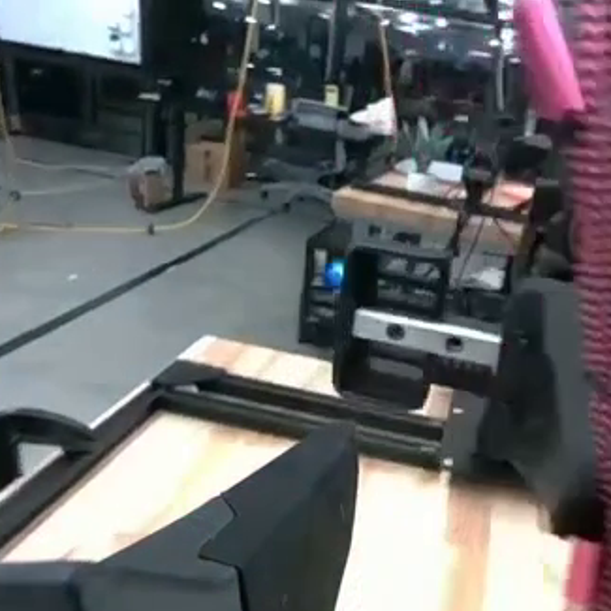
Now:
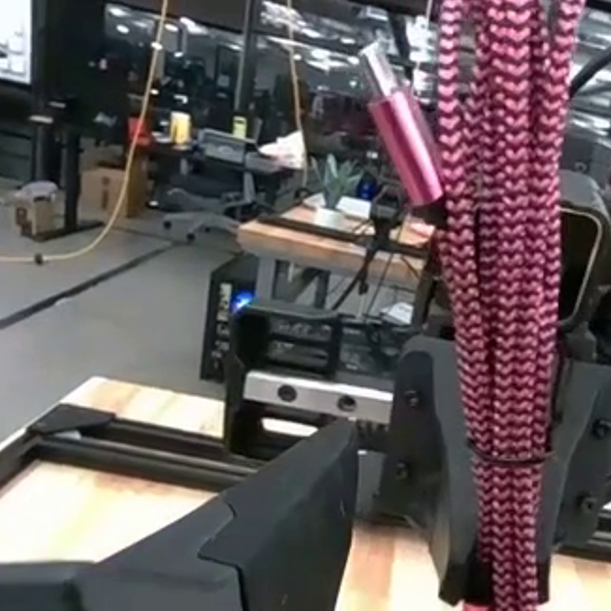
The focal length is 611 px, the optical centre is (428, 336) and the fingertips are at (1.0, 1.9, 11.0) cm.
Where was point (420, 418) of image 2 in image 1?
[530, 358]
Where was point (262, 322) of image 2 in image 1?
[372, 260]
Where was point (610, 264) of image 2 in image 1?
out of view
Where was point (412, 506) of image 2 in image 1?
[517, 451]
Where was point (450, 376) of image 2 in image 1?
[565, 316]
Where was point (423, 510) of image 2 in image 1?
[529, 454]
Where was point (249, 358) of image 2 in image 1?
[359, 295]
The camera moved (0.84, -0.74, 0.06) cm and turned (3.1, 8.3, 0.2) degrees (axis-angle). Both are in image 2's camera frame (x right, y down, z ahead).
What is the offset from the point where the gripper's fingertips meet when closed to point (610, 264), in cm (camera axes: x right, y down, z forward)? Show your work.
Match in image 1: out of view, so can't triangulate
Depth by eye ≈ 20.6 cm
Right of the camera = (x - centre x) · depth / focal length = (610 - 428) · 20.6 / 611 = 6.1 cm
Down from the camera = (y - centre y) · depth / focal length = (264 - 336) · 20.6 / 611 = -2.4 cm
From the fingertips = (right, down, depth) - fingertips = (6.1, -2.4, 20.6) - (1.0, 1.9, 11.0) = (5.1, -4.3, 9.6) cm
Between the fingers? no
